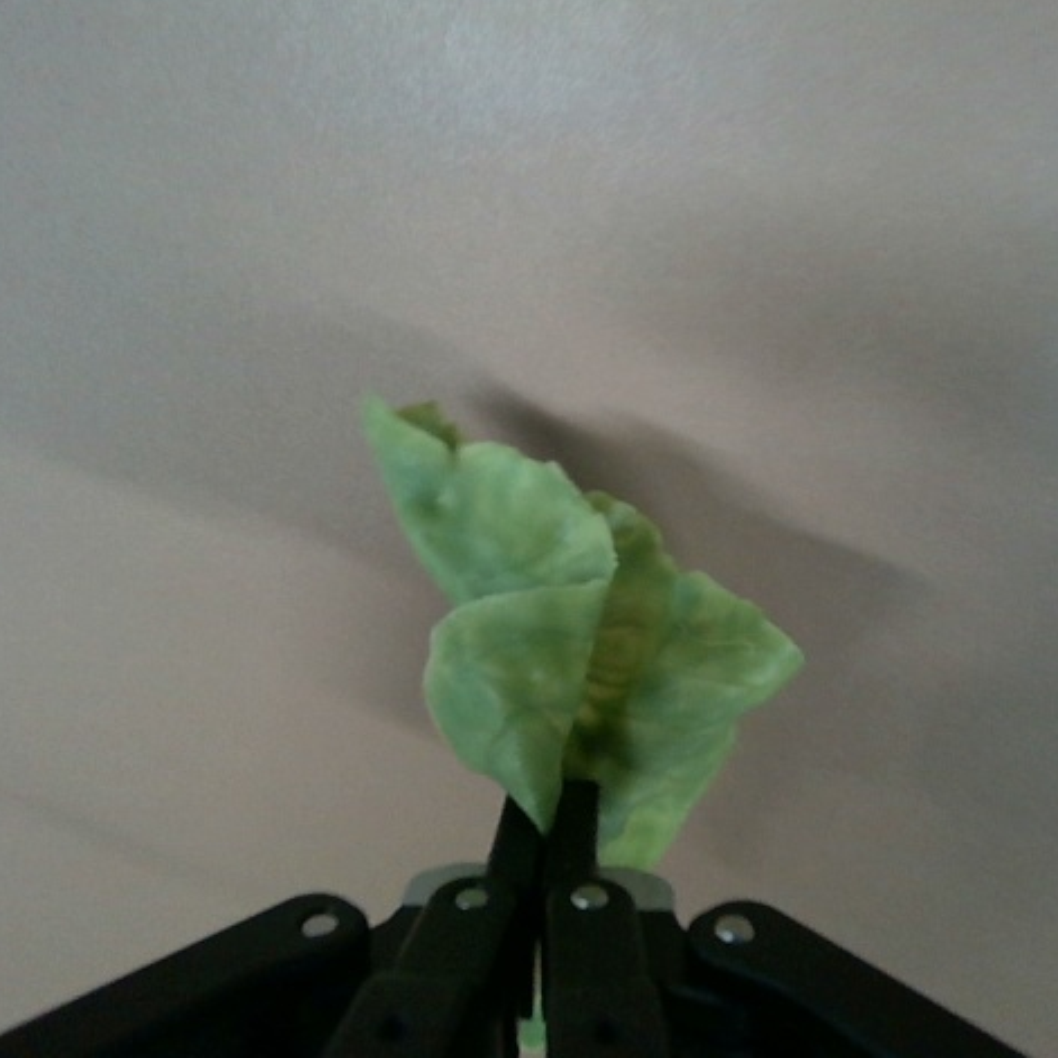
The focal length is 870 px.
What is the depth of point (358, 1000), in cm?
9.1
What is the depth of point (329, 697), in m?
0.263
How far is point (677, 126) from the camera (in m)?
0.188
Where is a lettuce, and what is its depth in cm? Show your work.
Pixel: (587, 659)
Edge pixels: (396, 512), (715, 771)
Size in the image = sqrt((715 - 396)^2 + (771 - 512)^2) = 411 px
Real size ≈ 7.7 cm
Depth = focal length * real size / size in the image = 870 * 7.7 / 411 = 16.3 cm
